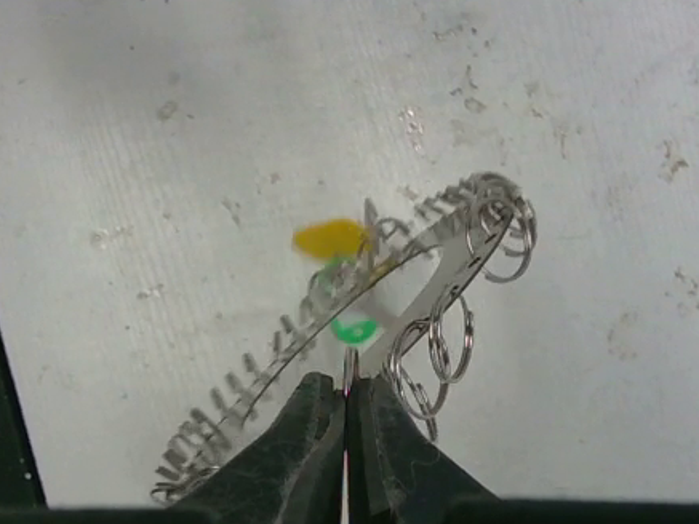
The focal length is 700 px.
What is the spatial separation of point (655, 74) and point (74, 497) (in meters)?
0.36

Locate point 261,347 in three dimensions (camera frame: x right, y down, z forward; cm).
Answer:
(-4.4, 4.3, 34.6)

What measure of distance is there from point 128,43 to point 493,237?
0.21 metres

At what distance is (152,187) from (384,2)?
149 mm

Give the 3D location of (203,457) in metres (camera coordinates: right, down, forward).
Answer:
(-0.073, 0.098, 0.343)

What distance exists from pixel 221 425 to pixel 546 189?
202mm

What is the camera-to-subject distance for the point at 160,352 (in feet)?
1.13

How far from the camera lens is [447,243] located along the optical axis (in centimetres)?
35.2

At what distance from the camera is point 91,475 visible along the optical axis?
0.34 m

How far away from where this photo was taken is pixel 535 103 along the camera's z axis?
1.170 ft

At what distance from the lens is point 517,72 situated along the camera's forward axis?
1.173 ft

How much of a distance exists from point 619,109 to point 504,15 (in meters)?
0.08

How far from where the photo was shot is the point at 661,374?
34.9cm

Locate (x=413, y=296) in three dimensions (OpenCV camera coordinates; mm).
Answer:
(32, 18, 353)

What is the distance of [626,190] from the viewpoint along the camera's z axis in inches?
13.98

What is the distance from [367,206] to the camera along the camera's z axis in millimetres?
352

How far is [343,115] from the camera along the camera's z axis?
354 millimetres

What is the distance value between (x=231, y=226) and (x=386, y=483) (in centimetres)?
27.5
